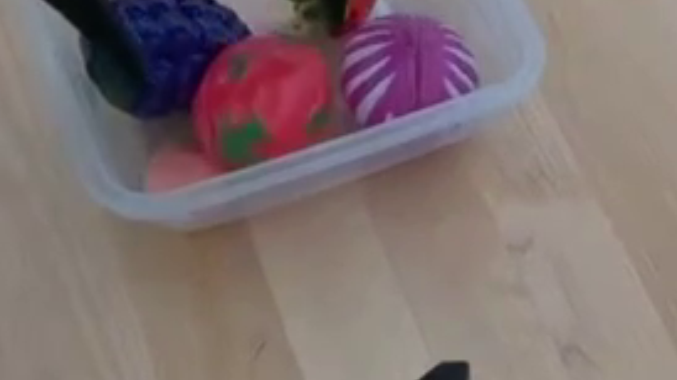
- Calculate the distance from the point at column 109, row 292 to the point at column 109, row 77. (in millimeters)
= 79
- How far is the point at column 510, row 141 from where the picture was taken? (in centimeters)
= 34.6
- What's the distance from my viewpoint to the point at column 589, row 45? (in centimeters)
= 37.0
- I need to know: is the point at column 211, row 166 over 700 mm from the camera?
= nope
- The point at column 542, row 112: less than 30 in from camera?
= yep
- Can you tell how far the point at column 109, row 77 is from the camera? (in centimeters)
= 31.4
